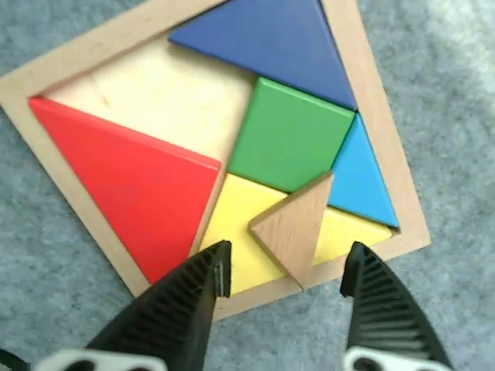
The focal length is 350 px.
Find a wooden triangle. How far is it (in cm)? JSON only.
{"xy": [294, 227], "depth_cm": 12.4}
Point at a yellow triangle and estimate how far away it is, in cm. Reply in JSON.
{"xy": [232, 224], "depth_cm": 13.3}
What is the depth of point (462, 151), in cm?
13.2
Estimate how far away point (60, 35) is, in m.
0.12
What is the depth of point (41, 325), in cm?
16.4
